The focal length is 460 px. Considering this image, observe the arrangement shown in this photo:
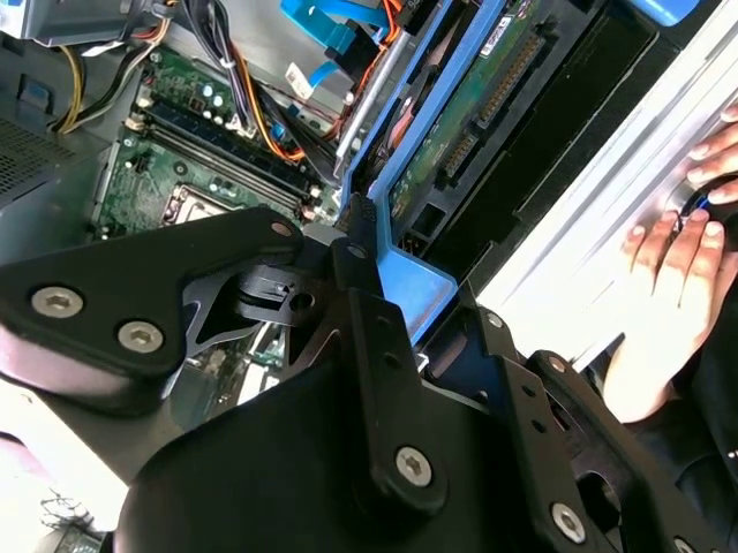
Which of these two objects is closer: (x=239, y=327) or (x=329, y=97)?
(x=239, y=327)

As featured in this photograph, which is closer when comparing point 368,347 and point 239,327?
point 368,347

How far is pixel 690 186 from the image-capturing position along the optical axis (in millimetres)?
399

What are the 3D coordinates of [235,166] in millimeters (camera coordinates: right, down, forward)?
(-103, -83, 356)

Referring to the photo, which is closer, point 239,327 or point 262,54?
point 239,327

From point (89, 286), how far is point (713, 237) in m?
0.443

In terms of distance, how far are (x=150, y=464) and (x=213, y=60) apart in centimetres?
28.9

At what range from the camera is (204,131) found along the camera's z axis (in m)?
0.342

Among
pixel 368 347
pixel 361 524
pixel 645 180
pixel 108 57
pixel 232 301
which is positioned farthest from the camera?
pixel 645 180

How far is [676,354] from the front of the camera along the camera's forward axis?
456mm

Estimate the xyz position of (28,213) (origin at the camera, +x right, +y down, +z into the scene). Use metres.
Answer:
(-0.221, -0.039, 0.294)

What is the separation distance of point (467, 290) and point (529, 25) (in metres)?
0.077

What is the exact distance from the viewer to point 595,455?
0.100 m

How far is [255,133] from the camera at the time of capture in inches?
13.50

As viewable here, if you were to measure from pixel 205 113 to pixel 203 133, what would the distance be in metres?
0.017

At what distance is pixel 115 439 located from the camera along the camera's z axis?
65 millimetres

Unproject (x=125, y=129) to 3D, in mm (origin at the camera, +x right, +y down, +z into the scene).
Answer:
(-194, -115, 362)

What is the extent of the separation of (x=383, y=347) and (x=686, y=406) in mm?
720

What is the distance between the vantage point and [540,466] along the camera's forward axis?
0.076 metres

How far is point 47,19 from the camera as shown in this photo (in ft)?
0.693

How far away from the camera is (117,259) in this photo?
0.079 metres

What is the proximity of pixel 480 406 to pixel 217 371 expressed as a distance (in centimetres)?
40.1

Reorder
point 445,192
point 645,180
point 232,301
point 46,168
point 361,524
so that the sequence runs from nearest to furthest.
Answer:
point 361,524 → point 232,301 → point 445,192 → point 46,168 → point 645,180
